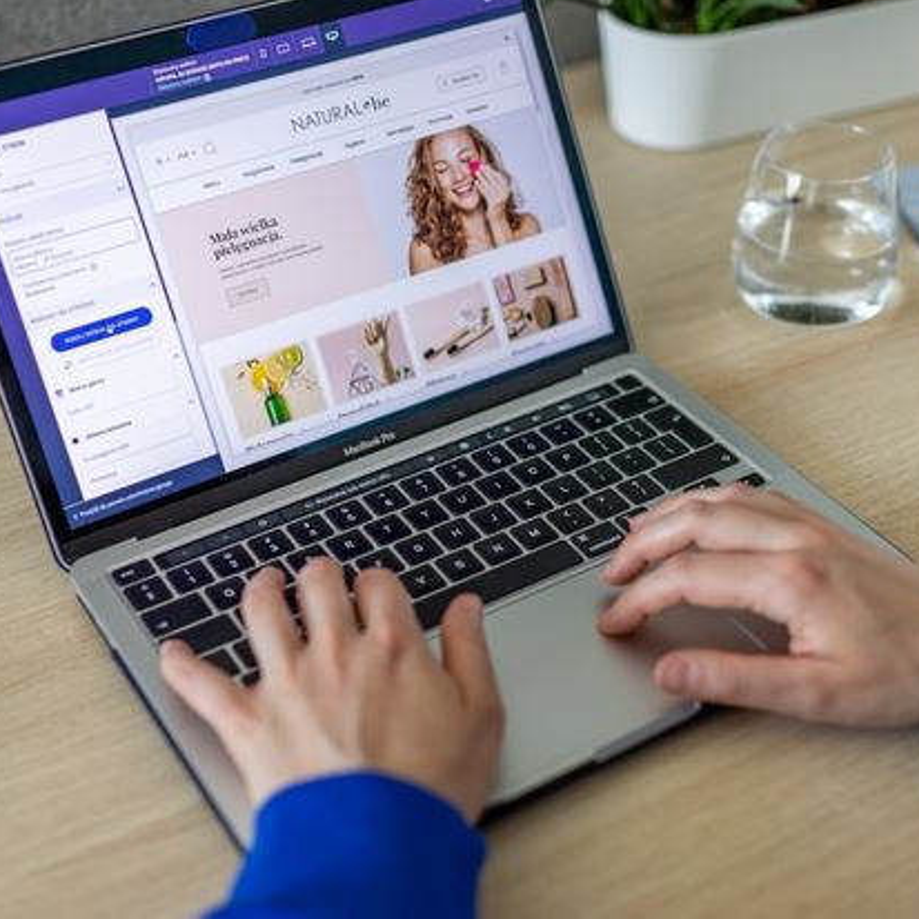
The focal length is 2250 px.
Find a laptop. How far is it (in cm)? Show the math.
Pixel: (330, 337)
Opposite edges: (16, 63), (697, 710)
Apparent span = sqrt((697 - 16)^2 + (710 - 63)^2) = 939 px
Physical span: about 38.0 cm
Distance from the camera = focal length * physical span / apparent span = 2250 * 38.0 / 939 = 91.1 cm
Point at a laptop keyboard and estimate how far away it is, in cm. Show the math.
Pixel: (446, 515)
Opposite edges: (134, 608), (713, 439)
Apparent span = sqrt((713 - 134)^2 + (608 - 439)^2) = 603 px
Physical span: about 24.2 cm
Distance from the camera = focal length * physical span / apparent span = 2250 * 24.2 / 603 = 90.3 cm
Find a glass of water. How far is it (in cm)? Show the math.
Pixel: (819, 225)
Opposite edges: (808, 323), (831, 123)
Apparent span = sqrt((831 - 808)^2 + (323 - 123)^2) = 201 px
Physical span: about 9.4 cm
Distance from the camera = focal length * physical span / apparent span = 2250 * 9.4 / 201 = 105.2 cm
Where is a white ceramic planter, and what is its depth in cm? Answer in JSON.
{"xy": [777, 67], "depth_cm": 115.6}
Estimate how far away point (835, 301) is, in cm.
104.1
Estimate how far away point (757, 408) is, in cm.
98.8
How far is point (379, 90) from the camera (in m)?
0.935
